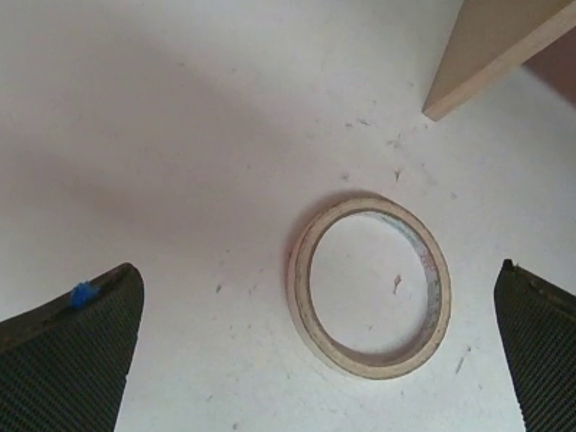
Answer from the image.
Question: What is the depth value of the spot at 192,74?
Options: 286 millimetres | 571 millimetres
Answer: 286 millimetres

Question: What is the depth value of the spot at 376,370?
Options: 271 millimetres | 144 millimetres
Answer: 271 millimetres

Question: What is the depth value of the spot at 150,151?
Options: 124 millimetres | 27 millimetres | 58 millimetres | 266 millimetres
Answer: 266 millimetres

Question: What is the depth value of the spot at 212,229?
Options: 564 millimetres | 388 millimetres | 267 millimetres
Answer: 267 millimetres

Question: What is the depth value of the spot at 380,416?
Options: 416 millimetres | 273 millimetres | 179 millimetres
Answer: 273 millimetres

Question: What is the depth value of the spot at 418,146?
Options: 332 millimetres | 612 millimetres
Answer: 332 millimetres

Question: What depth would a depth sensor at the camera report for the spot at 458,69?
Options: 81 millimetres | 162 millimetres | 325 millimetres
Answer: 325 millimetres

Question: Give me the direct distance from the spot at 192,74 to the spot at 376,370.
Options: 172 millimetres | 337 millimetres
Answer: 172 millimetres

